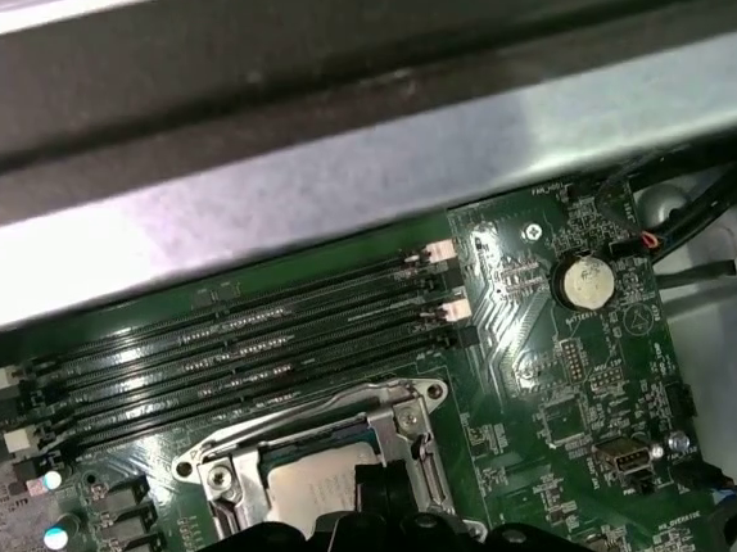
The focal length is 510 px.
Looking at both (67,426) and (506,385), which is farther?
(506,385)

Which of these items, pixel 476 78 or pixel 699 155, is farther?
pixel 699 155

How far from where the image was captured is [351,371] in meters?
0.182

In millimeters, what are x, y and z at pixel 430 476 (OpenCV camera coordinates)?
(22, 72, 181)

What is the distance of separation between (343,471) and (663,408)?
0.127 meters

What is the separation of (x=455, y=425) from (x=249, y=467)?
0.076 meters

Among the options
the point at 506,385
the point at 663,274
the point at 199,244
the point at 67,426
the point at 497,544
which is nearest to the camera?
the point at 199,244

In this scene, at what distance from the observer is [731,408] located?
21.8cm

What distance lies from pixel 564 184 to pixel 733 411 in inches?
4.93

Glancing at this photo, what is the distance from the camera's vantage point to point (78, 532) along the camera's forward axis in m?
0.172

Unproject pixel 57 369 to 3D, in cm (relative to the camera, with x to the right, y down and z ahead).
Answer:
(-10.6, 3.2, 16.9)

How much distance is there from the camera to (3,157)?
3.3 cm

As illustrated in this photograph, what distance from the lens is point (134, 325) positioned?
17.4 centimetres

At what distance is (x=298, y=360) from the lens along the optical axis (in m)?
0.181

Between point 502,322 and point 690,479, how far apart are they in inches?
3.64

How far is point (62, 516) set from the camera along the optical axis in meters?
0.171

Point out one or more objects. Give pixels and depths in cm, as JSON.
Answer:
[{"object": "cpu", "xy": [311, 492], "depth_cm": 17.5}]

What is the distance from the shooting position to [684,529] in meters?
0.200
